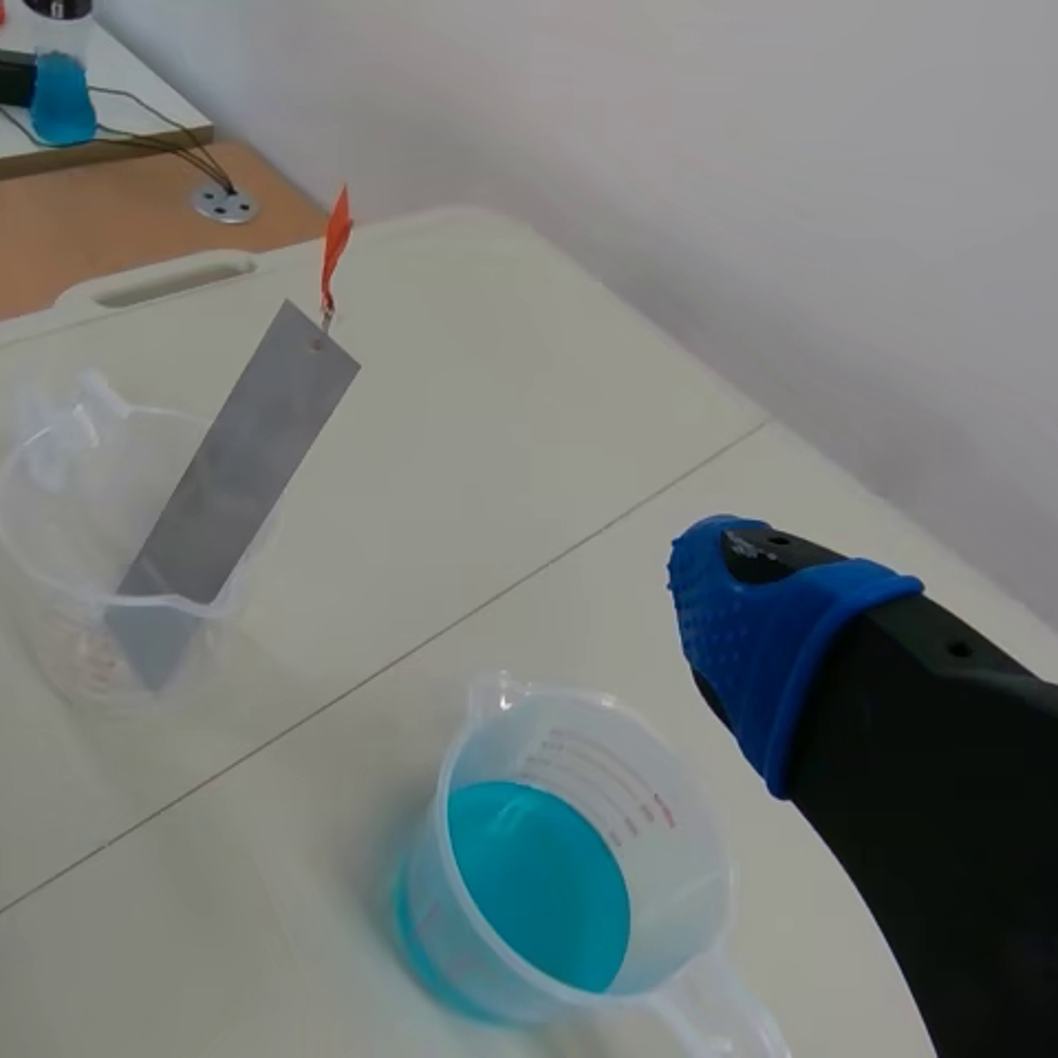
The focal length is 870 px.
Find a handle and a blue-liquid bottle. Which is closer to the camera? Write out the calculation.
Handle: pixel (201, 270), depth ≈ 51.8 cm
Blue-liquid bottle: pixel (65, 115), depth ≈ 91.2 cm
Compare the depths: 51.8 < 91.2
Answer: handle
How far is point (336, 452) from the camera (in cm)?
44.2
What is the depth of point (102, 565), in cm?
37.1
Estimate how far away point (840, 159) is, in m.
0.577
